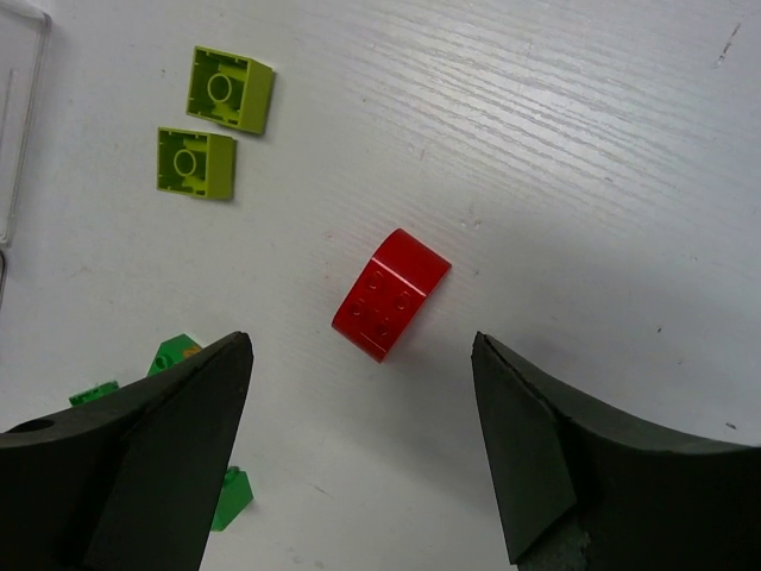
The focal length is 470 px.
Can you estimate how wide the binned red lego at 406,270 actually is (cm)? Tell me briefly.
Somewhere near 3.1 centimetres.
Before I go further, how long is the binned red lego at 406,270 (cm)? Tell me briefly.
I'd guess 5.8 centimetres.
Checking: how far is the binned red lego at 406,270 from my camera right now (cm)? Tell me briefly.
It's 21.5 centimetres away.
Determine the distance from the binned red lego at 406,270 to the green brick at 231,86. Use cm. Tell me briefly.
Roughly 11.9 centimetres in a straight line.
